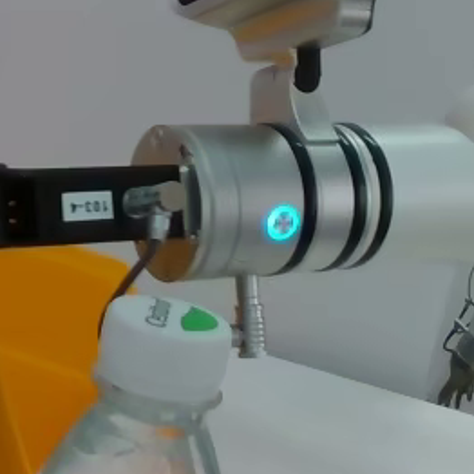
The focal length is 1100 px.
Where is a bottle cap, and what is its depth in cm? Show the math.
Location: (167, 348)
Edge pixels: (102, 337), (226, 361)
Apparent size = √((226 - 102)² + (361 - 337)²) = 126 px
True size ≈ 3.0 cm
Distance = focal length · true size / apparent size = 1100 · 3.0 / 126 = 26.2 cm
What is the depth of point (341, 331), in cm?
86.1
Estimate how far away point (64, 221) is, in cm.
38.2
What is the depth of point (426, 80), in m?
0.808
